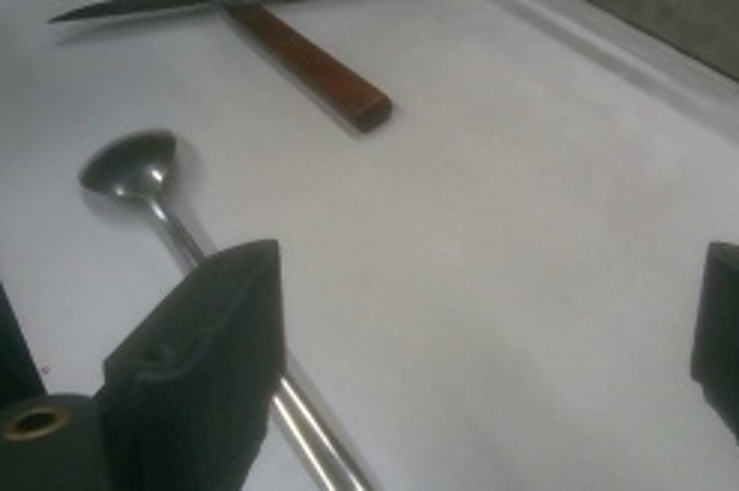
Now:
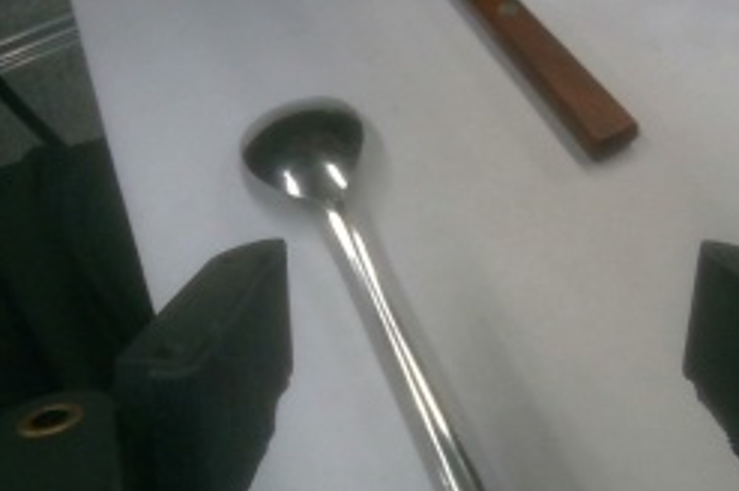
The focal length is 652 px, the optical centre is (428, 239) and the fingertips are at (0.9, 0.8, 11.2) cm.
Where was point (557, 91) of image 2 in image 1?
[332, 90]
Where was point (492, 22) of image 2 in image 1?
[279, 52]
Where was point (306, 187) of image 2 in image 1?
[129, 187]
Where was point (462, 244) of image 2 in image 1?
[263, 208]
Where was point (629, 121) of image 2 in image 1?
[380, 95]
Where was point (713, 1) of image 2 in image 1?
[449, 9]
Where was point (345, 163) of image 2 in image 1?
[162, 165]
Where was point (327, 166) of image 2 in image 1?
[147, 170]
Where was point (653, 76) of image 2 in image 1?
[406, 67]
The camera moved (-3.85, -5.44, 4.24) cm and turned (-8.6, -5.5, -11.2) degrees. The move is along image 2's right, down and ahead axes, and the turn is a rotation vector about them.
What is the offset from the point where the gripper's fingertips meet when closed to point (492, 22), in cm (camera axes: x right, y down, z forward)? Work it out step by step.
Same point in image 1: (279, 52)
Lens distortion: small
Without the rotation = (279, 52) rotated by (8.6, 5.5, 11.2) degrees = (387, -76)
Parallax in x = 387 - 492 = -105 px
Pixels from centre = 387 - 428 = -41 px
Depth = (focal length * move right - pixels from centre * move ahead) / parallax = (652 * (-3.85) - (-41) * 4.24) / (-105) = (-2510.2 - (-173.84)) / (-105) = -2336.36 / (-105) = 22.3 cm
Right of the camera = (x - centre x) * depth / focal length = (492 - 428) * 22.3 / 652 = 2.2 cm
Down from the camera = (y - centre y) * depth / focal length = (22 - 239) * 22.3 / 652 = -7.4 cm
From the fingertips = (right, down, depth) - fingertips = (2.2, -7.4, 22.3) - (0.9, 0.8, 11.2) = (1.3, -8.2, 11.1) cm
Between the fingers? no
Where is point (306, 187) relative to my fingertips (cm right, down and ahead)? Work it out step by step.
Same point in image 1: (129, 187)
Lens distortion: small
Without the rotation = (129, 187) rotated by (8.6, 5.5, 11.2) degrees = (219, 40)
Parallax in y = 40 - 187 = -147 px
Pixels from centre = 40 - 239 = -199 px
Depth = (focal length * move down - pixels from centre * move ahead) / parallax = (652 * (-5.44) - (-199) * 4.24) / (-147) = (-3546.88 - (-843.76)) / (-147) = -2703.12 / (-147) = 18.4 cm
Right of the camera = (x - centre x) * depth / focal length = (306 - 428) * 18.4 / 652 = -3.4 cm
Down from the camera = (y - centre y) * depth / focal length = (187 - 239) * 18.4 / 652 = -1.5 cm
From the fingertips = (right, down, depth) - fingertips = (-3.4, -1.5, 18.4) - (0.9, 0.8, 11.2) = (-4.3, -2.3, 7.2) cm
Between the fingers? no
